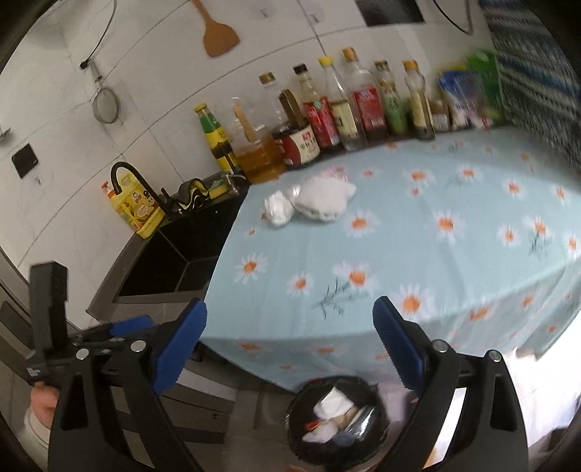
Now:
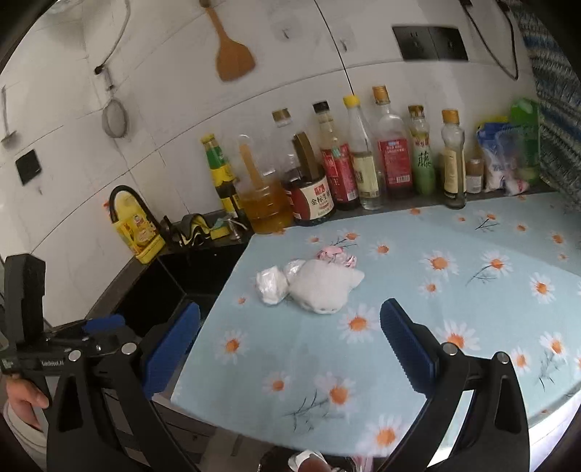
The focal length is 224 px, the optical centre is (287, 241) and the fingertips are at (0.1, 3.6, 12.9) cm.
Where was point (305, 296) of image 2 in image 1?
[311, 204]
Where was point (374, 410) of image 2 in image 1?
[393, 282]
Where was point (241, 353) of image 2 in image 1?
[259, 270]
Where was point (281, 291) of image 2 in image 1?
[287, 211]
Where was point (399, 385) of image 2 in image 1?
[407, 259]
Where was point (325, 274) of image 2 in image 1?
[324, 184]
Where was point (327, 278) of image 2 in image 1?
[327, 187]
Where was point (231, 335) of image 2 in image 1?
[247, 259]
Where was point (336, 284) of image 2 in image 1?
[335, 192]
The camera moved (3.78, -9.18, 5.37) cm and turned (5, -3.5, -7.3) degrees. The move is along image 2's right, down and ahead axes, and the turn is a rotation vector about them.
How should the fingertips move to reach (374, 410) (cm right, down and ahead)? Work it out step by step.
In image 1: (393, 282)
Lens distortion: too large to triangulate
Depth by eye ≈ 17.0 cm
Right of the camera ≈ 9.1 cm
Down from the camera ≈ 17.7 cm
From the fingertips = (right, down, depth) − fingertips = (9.1, 17.7, 17.0) − (0.1, 3.6, 12.9) = (9.0, 14.1, 4.1) cm
Is that point where the fingertips would close? no
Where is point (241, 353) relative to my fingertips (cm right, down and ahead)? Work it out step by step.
In image 1: (259, 270)
Lens distortion: too large to triangulate
Depth by eye ≈ 28.9 cm
Right of the camera ≈ -6.7 cm
Down from the camera ≈ 16.3 cm
From the fingertips = (right, down, depth) − fingertips = (-6.7, 16.3, 28.9) − (0.1, 3.6, 12.9) = (-6.8, 12.7, 16.0) cm
Is that point where the fingertips would close? no
